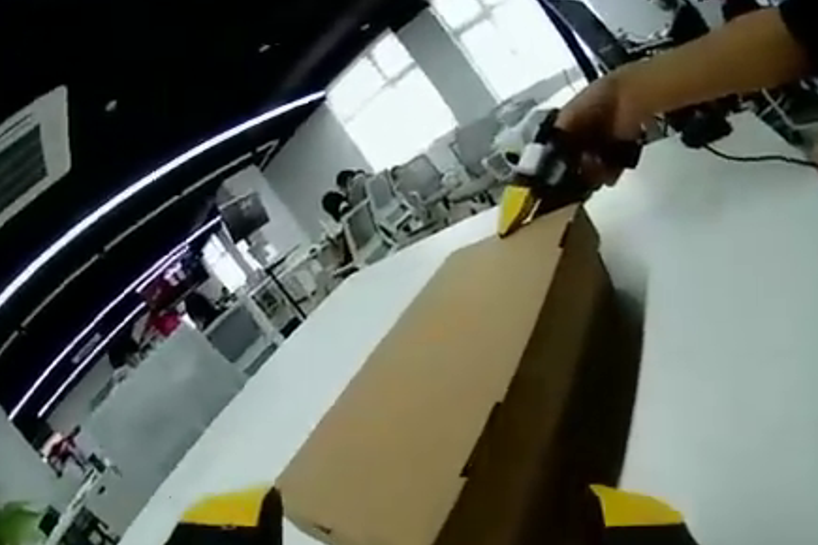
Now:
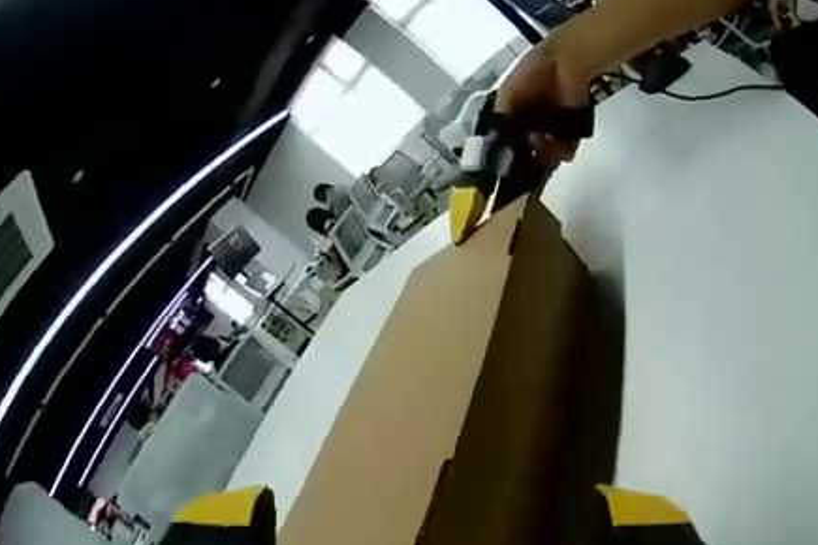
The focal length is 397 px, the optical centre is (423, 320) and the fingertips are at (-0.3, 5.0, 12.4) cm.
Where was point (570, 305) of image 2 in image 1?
[597, 311]
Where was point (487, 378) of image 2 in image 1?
[528, 359]
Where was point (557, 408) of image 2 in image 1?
[577, 400]
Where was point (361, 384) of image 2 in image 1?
[382, 355]
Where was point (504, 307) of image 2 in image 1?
[551, 296]
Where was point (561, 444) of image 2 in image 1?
[575, 435]
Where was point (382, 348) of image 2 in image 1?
[410, 322]
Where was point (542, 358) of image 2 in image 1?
[573, 348]
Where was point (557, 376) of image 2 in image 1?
[581, 370]
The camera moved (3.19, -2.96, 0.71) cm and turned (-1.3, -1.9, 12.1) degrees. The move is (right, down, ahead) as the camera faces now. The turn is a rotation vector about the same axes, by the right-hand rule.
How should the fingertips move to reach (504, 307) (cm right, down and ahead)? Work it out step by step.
In image 1: (551, 296)
Lens distortion: small
Corrected for the turn = (551, 296) rotated by (1.3, 1.9, -12.1) degrees = (557, 259)
Parallax in x = 557 - 504 = 53 px
Pixels from centre = 557 - 423 = 134 px
Depth = (focal length * move right - pixels from centre * move ahead) / parallax = (397 * 3.19 - 134 * 0.71) / 53 = (1266.43 - 95.14) / 53 = 1171.29 / 53 = 22.1 cm
Right of the camera = (x - centre x) * depth / focal length = (504 - 423) * 22.1 / 397 = 4.5 cm
Down from the camera = (y - centre y) * depth / focal length = (307 - 320) * 22.1 / 397 = -0.7 cm
Offset = (right, down, depth) - fingertips = (4.5, -0.7, 22.1) - (-0.3, 5.0, 12.4) = (4.8, -5.7, 9.7) cm
Between the fingers? no
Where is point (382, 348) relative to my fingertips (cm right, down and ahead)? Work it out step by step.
In image 1: (410, 322)
Lens distortion: small
Corrected for the turn = (410, 322) rotated by (1.3, 1.9, -12.1) degrees = (423, 314)
Parallax in x = 423 - 382 = 41 px
Pixels from centre = 423 - 423 = 0 px
Depth = (focal length * move right - pixels from centre * move ahead) / parallax = (397 * 3.19 - 0 * 0.71) / 41 = (1266.43 - 0) / 41 = 1266.43 / 41 = 30.9 cm
Right of the camera = (x - centre x) * depth / focal length = (382 - 423) * 30.9 / 397 = -3.2 cm
Down from the camera = (y - centre y) * depth / focal length = (348 - 320) * 30.9 / 397 = 2.2 cm
Offset = (right, down, depth) - fingertips = (-3.2, 2.2, 30.9) - (-0.3, 5.0, 12.4) = (-2.9, -2.8, 18.5) cm
Between the fingers? no
